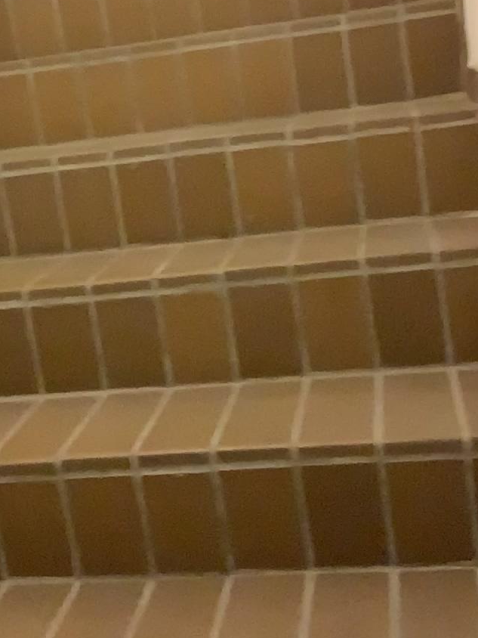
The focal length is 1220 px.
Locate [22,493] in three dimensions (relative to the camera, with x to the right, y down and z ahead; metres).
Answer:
(-0.30, 0.24, 1.70)

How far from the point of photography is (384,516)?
5.39 ft

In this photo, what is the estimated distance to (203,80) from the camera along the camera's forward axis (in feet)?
7.77

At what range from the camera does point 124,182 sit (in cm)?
214

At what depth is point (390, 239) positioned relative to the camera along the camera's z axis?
1.90 metres

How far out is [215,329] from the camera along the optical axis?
74.7 inches

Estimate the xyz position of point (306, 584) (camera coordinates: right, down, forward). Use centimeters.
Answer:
(8, 33, 162)

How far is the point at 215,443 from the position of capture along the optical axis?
1.66 meters

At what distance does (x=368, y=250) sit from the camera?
187 centimetres

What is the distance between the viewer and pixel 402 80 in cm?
224

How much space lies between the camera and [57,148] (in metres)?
2.18
